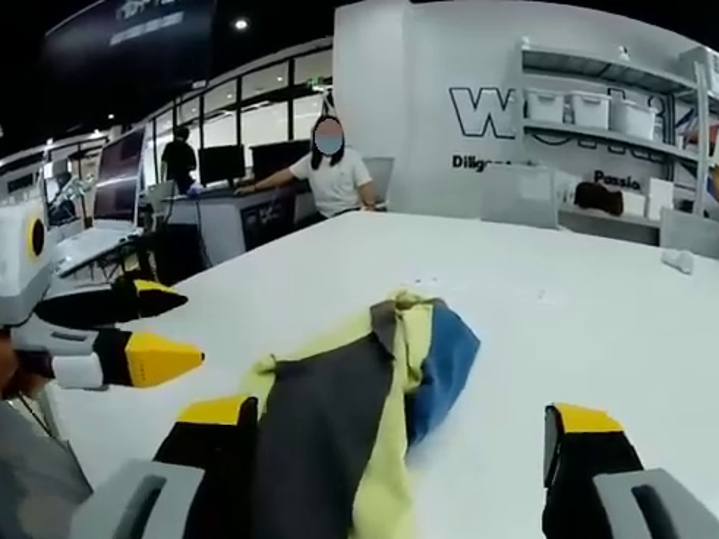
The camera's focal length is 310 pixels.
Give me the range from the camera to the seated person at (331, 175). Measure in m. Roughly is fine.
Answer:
From where the picture was taken, the seated person at (331, 175) is about 2.08 meters away.
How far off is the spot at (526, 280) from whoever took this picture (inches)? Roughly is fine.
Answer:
Measured from the camera, the spot at (526, 280) is 22 inches away.
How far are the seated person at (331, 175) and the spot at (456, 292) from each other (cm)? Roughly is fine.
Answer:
The vector from the seated person at (331, 175) to the spot at (456, 292) has a length of 174 centimeters.
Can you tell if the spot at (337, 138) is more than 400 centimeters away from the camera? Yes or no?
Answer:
no
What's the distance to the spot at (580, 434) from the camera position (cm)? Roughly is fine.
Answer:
The distance between the lens and the spot at (580, 434) is 6 centimeters.
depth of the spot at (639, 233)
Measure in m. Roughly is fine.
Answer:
The spot at (639, 233) is at a depth of 1.74 meters.
